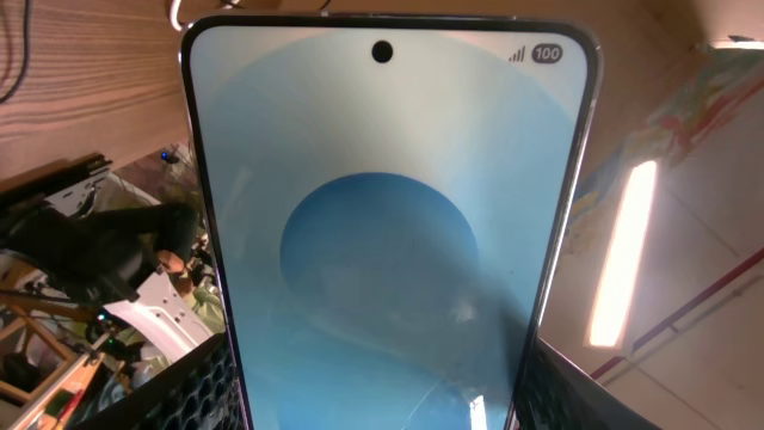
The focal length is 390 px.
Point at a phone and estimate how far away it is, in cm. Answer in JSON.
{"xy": [390, 127], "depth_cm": 6.6}
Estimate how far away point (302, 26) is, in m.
0.061
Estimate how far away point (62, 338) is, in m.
2.075
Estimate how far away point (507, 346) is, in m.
0.084
